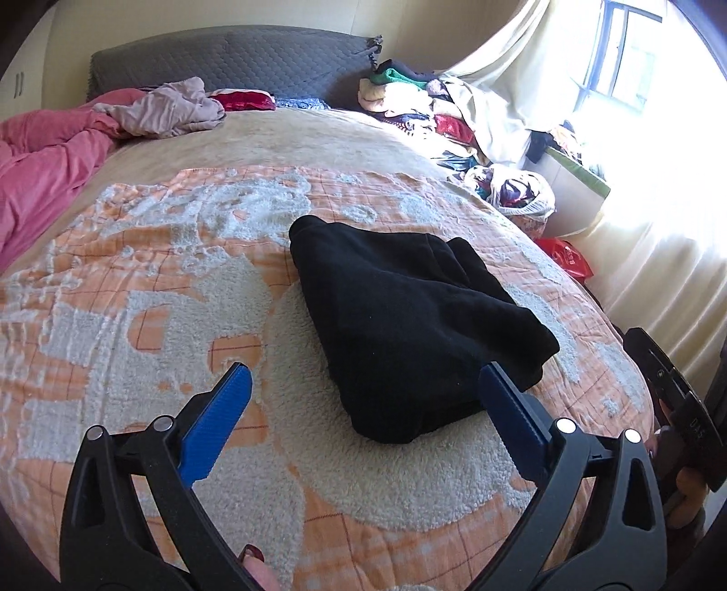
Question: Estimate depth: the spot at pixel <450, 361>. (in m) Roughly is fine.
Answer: about 0.18 metres

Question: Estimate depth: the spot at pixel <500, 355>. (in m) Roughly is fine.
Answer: about 0.20 metres

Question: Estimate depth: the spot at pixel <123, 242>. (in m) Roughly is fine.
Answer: about 0.27 metres

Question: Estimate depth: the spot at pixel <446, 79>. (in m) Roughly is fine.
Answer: about 1.43 metres

